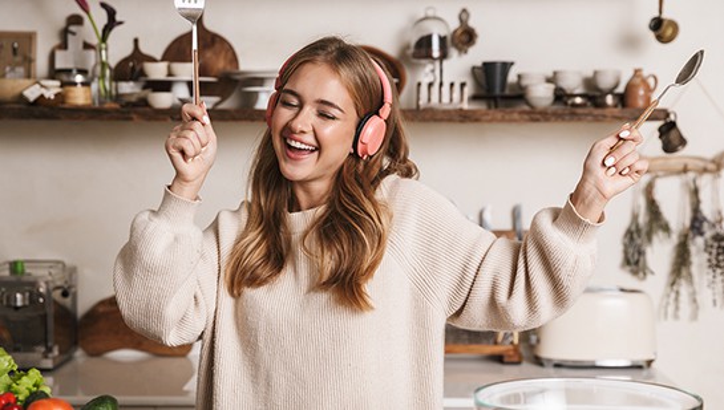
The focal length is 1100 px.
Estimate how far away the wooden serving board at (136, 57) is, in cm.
325.8
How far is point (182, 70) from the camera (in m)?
3.105
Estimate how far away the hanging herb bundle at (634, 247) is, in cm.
324.6
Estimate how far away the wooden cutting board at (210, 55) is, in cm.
324.2
